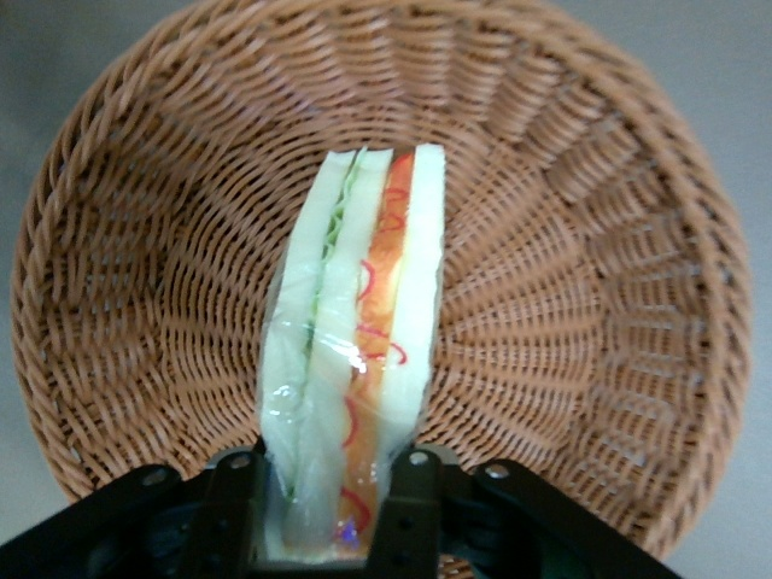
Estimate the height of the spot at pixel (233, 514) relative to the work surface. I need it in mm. approx. 148 mm
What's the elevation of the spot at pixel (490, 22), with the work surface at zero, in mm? approx. 56 mm
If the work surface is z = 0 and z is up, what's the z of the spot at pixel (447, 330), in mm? approx. 16 mm
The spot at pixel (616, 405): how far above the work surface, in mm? approx. 23 mm
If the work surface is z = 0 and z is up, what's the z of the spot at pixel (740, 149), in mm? approx. 0 mm
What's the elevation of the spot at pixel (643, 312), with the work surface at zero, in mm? approx. 31 mm
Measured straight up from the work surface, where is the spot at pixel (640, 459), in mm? approx. 40 mm
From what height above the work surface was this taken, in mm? approx. 231 mm
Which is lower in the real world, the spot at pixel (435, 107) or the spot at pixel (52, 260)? the spot at pixel (435, 107)
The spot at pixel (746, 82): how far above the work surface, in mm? approx. 0 mm
